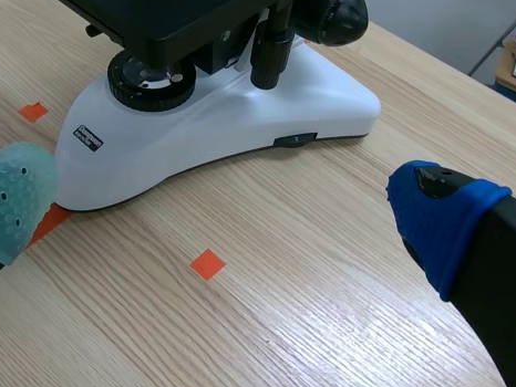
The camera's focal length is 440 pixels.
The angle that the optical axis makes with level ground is 56°.
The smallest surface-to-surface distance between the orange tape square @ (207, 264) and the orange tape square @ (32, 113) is 196 millimeters.
